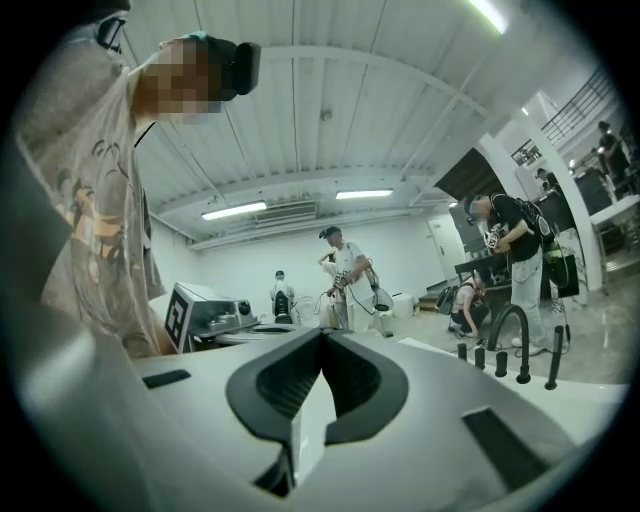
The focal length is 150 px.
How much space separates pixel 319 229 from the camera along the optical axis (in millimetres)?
3754

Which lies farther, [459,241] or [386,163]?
[459,241]

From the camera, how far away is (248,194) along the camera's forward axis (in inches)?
96.31

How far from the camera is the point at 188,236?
2.703 metres

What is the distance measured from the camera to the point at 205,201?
2.000 m

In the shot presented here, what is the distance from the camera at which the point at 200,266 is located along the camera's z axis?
10.643ft

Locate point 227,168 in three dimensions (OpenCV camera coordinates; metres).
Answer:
(-1.350, -1.213, 1.793)

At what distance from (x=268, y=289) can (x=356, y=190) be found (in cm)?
278.6

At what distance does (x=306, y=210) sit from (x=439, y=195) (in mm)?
3723

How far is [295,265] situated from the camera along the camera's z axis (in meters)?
3.492

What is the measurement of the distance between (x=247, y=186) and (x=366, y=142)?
1.912m

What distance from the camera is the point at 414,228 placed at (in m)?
4.016

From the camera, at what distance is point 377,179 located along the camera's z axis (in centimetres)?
276.2

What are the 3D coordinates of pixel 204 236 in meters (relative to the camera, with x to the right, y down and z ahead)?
(-2.947, -0.411, 3.230)

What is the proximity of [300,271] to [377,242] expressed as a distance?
6.916 feet

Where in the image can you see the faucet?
(525,343)

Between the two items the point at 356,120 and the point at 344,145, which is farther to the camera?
the point at 344,145

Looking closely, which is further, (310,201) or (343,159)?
(310,201)
